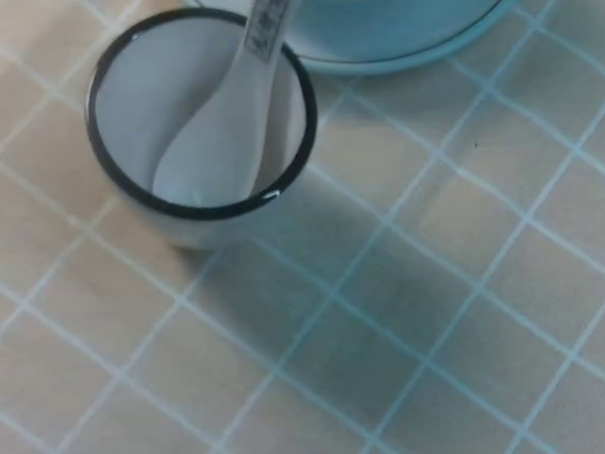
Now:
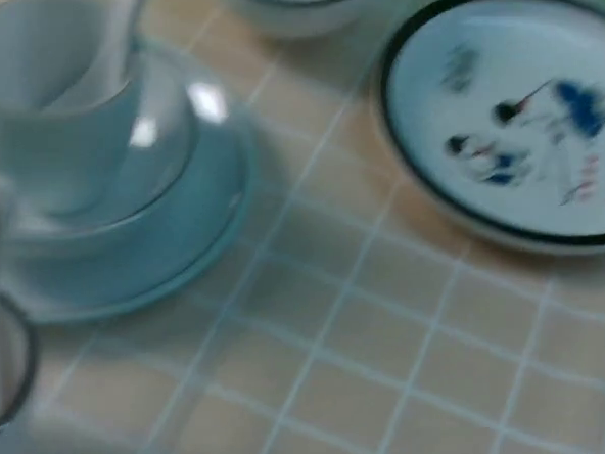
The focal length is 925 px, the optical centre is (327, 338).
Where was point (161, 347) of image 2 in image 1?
[420, 115]
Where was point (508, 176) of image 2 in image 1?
out of view
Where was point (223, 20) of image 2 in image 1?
out of view
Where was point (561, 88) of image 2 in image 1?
out of view
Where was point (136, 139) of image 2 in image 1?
out of view
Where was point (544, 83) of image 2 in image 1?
out of view
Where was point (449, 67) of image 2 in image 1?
out of view
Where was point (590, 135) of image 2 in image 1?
out of view
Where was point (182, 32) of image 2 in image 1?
out of view
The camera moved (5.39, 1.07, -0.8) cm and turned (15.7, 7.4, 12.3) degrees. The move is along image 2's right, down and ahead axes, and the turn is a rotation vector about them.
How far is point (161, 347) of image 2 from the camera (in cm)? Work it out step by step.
In image 1: (420, 115)
Lens distortion: small
Corrected for the turn = (420, 115) rotated by (-15.7, -7.4, -12.3) degrees = (278, 370)
Disparity in x = 278 - 161 = 117 px
Pixels from centre = 278 - 327 = -49 px
Depth = (focal length × move right - pixels from centre × move ahead) / disparity = (925 × 5.39 - (-49) × (-0.8)) / 117 = (4985.75 - 39.2) / 117 = 4946.55 / 117 = 42.3 cm
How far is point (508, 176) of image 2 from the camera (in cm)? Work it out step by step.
In image 1: out of view, so can't triangulate
Depth by eye ≈ 50.7 cm
